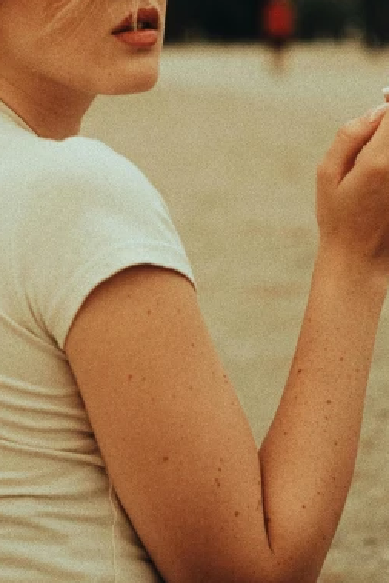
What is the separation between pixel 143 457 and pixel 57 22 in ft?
1.91

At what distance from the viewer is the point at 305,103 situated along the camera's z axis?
19928mm

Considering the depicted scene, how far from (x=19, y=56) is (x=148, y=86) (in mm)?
181

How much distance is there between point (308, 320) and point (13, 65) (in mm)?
513

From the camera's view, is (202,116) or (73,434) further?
(202,116)

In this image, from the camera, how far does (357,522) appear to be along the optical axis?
4.36m

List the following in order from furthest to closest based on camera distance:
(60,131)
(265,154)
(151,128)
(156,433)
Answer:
(151,128)
(265,154)
(60,131)
(156,433)

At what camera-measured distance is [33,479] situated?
154 cm

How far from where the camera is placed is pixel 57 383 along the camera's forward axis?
1.54 meters

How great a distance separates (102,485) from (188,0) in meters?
52.7

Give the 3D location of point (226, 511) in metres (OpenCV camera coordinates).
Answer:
(0.04, 0.24, 1.50)

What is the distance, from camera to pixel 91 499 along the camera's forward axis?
5.11 feet

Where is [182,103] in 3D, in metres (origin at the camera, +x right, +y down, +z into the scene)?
(-0.18, -2.86, 20.31)

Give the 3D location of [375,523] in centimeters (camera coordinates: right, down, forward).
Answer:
(57, 73, 433)

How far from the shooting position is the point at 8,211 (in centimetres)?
148

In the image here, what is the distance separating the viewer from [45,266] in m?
1.46

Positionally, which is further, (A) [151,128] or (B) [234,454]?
(A) [151,128]

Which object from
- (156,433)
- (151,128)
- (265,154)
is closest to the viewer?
(156,433)

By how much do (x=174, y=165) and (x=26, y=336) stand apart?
11.4m

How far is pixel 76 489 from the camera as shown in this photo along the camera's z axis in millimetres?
1550

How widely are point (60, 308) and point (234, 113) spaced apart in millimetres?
17235

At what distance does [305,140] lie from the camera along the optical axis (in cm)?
1475

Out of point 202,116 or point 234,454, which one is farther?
point 202,116
